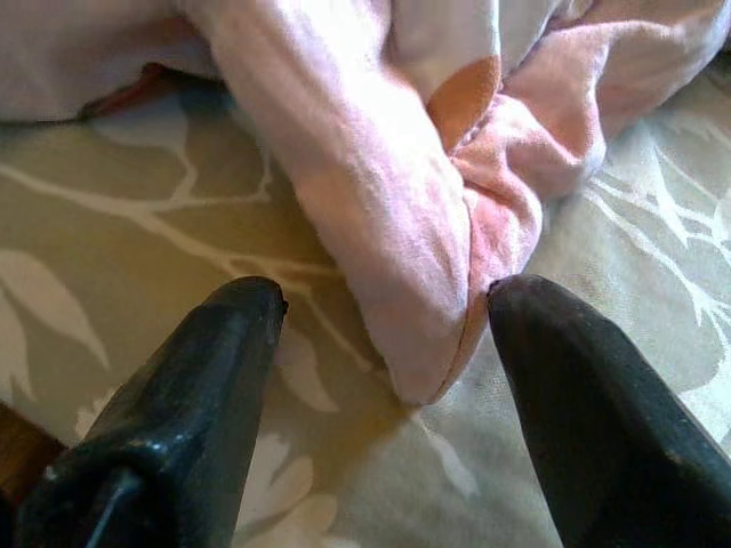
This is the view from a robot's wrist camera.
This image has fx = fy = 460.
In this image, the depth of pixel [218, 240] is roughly 11.3 centimetres.
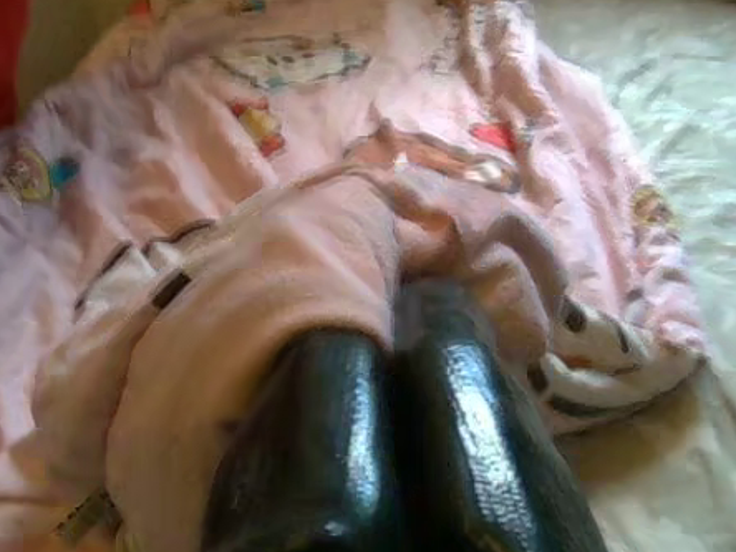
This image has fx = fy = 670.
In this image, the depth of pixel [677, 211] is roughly 71.4 centimetres.
